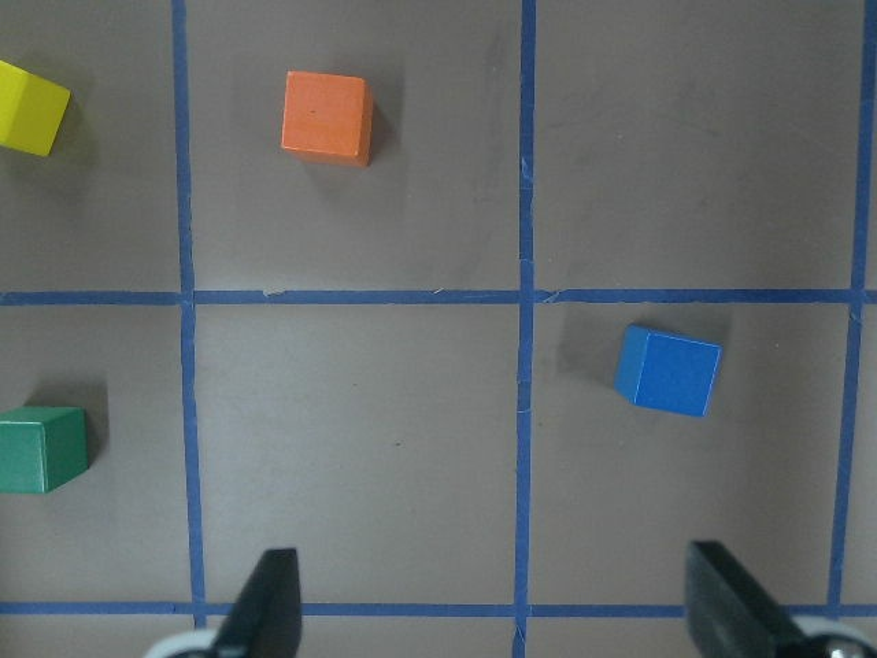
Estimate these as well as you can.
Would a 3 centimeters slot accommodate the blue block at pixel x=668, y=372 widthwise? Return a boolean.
False
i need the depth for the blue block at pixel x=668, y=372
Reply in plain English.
It's 41.5 centimeters away.
